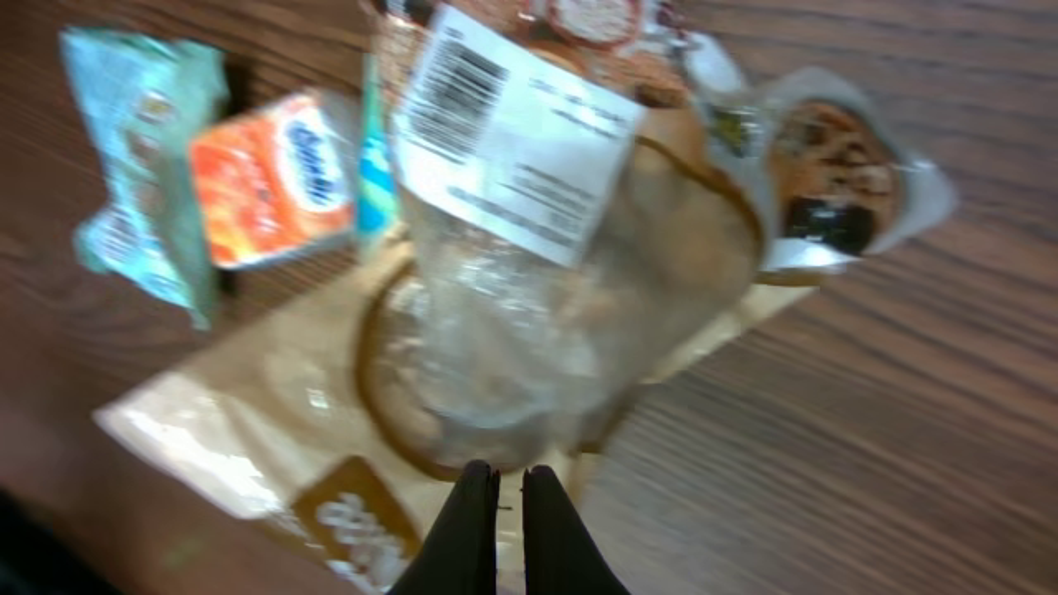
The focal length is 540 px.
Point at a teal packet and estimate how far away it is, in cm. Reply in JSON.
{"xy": [149, 85], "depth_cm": 20.8}
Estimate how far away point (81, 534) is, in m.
0.358
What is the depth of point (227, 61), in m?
0.228
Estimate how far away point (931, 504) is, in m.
0.156
